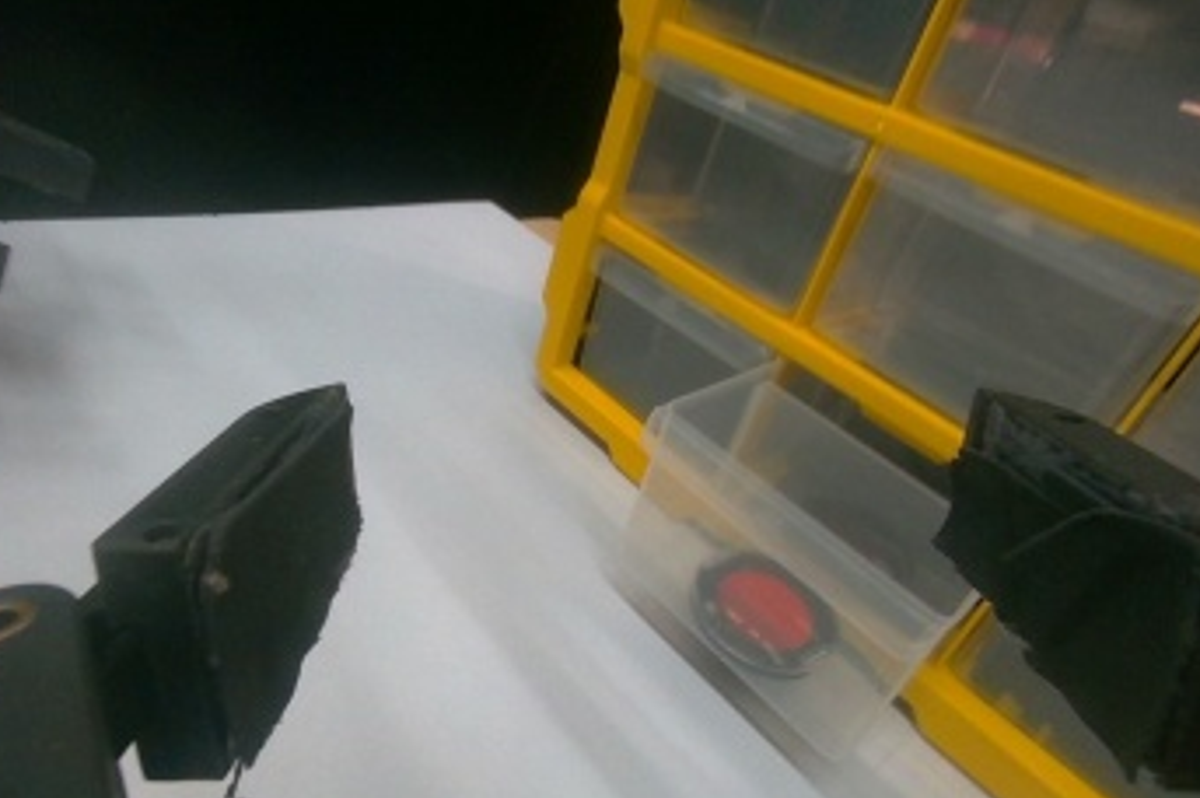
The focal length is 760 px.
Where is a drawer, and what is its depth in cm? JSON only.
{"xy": [788, 547], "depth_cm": 24.4}
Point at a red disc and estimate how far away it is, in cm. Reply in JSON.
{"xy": [757, 610], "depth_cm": 26.7}
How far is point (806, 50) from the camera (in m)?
0.306
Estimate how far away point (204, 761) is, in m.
0.068
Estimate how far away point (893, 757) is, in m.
0.302
